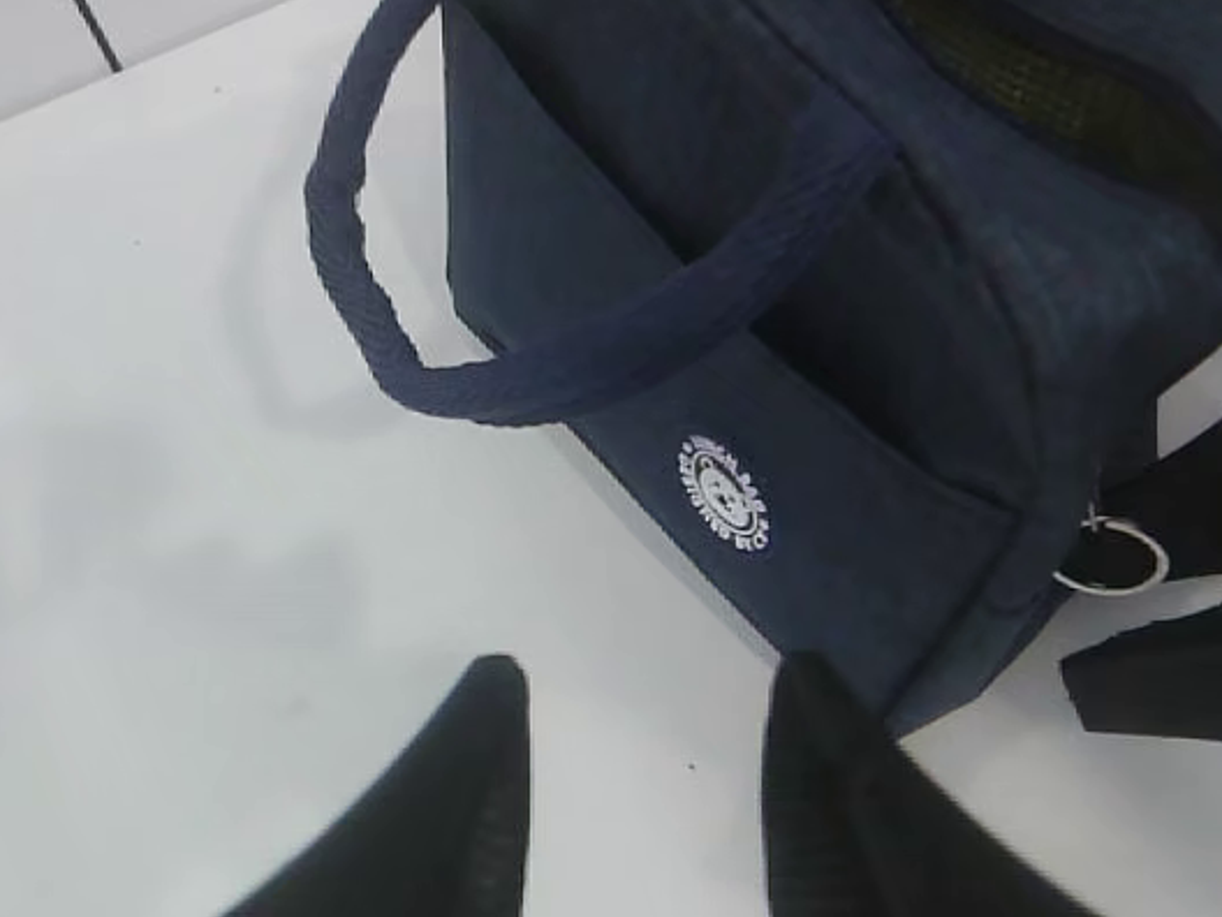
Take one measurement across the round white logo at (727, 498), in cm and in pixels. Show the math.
True size ~ 3.3 cm
Edge pixels: (685, 442), (764, 548)
Apparent size = sqrt((764 - 685)**2 + (548 - 442)**2) = 132 px
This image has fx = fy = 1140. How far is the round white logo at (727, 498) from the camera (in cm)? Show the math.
Distance from the camera = focal length * true size / apparent size = 1140 * 3.3 / 132 = 28.5 cm
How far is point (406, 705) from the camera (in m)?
0.33
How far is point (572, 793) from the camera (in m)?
0.31
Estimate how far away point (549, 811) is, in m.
0.31
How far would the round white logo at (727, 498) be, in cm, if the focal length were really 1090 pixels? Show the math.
Distance from the camera = focal length * true size / apparent size = 1090 * 3.3 / 132 = 27.2 cm
